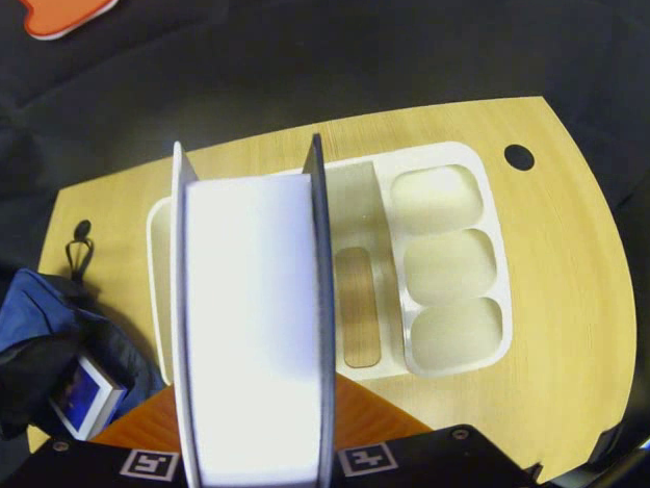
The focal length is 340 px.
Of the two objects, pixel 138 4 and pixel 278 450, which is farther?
pixel 138 4

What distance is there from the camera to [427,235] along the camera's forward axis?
0.312m

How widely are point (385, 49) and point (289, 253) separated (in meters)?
0.419

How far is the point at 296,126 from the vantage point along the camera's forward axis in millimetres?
560

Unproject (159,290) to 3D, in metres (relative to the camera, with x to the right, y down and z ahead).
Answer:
(-0.183, 0.063, 0.337)

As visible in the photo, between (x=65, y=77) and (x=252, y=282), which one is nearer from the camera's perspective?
(x=252, y=282)

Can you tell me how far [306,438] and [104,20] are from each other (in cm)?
43.5

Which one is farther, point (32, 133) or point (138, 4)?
point (32, 133)

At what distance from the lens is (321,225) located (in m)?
0.090

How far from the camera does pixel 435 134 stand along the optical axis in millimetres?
534

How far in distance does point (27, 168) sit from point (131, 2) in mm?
478

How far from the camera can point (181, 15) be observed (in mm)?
257

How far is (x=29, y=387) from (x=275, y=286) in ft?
1.554

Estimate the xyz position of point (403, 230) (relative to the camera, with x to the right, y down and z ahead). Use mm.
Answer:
(75, -14, 314)

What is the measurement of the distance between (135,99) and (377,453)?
0.519 meters

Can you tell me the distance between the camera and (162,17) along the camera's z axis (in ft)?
0.825

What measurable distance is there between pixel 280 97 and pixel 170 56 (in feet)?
0.609

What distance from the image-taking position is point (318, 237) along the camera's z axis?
3.60 inches

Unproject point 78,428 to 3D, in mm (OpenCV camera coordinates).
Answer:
(-353, 344, 336)

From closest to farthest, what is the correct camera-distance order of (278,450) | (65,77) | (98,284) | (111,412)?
(278,450), (65,77), (111,412), (98,284)

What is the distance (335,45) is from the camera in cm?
35.7

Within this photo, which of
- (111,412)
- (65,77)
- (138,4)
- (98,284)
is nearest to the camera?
(138,4)

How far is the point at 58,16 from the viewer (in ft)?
0.608
